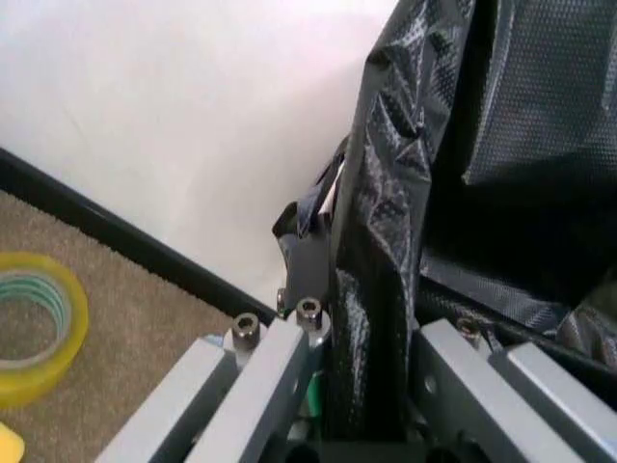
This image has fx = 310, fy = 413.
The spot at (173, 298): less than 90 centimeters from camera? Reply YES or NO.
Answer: YES
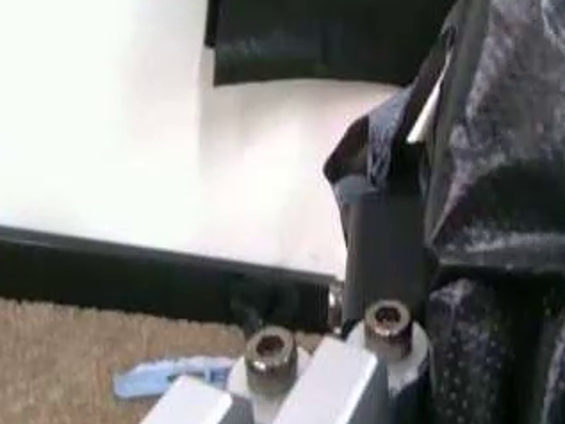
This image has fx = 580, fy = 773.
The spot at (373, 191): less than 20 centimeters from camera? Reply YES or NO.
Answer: YES
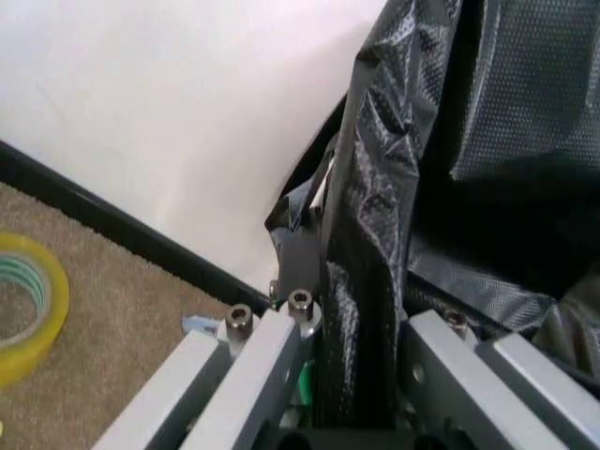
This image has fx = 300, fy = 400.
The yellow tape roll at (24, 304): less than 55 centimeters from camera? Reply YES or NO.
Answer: YES
